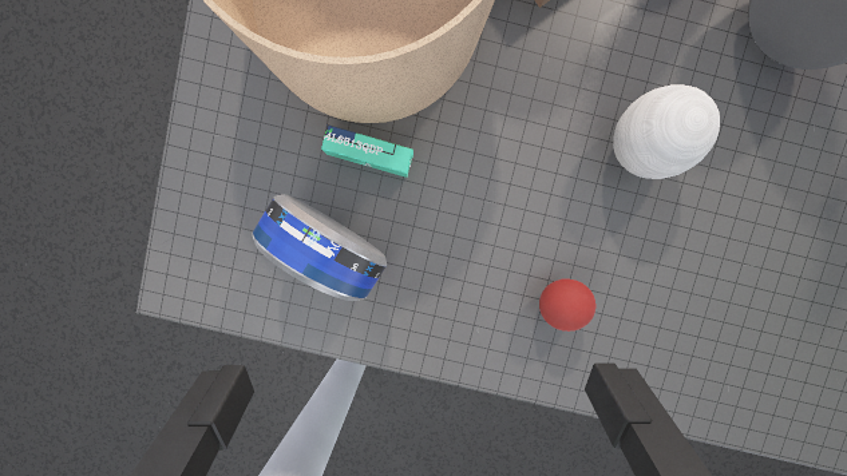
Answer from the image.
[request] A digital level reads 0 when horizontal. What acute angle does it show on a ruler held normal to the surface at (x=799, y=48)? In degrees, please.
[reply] 0
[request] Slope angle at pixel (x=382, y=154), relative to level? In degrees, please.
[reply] 0
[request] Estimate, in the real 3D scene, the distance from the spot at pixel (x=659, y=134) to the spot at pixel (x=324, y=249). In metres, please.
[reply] 0.221
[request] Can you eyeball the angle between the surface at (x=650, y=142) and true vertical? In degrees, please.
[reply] 39
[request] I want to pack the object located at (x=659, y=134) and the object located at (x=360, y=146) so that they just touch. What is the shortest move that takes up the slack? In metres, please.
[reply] 0.145
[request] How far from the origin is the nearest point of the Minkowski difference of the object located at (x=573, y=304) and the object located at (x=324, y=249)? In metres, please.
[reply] 0.120
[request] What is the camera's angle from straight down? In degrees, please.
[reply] 2
